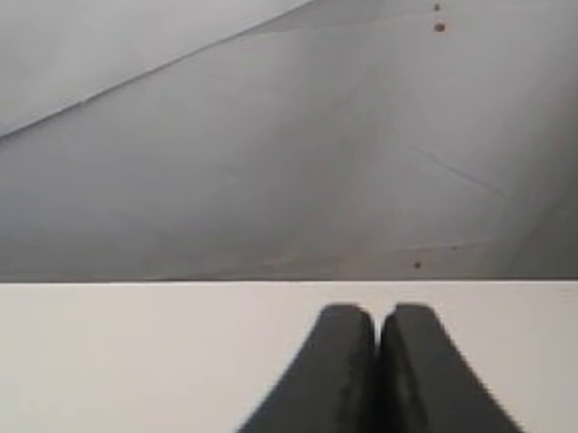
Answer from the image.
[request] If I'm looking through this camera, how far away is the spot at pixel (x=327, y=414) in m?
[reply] 0.089
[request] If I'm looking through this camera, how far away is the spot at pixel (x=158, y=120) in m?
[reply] 0.988
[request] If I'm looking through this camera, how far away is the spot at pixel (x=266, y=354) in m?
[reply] 0.632
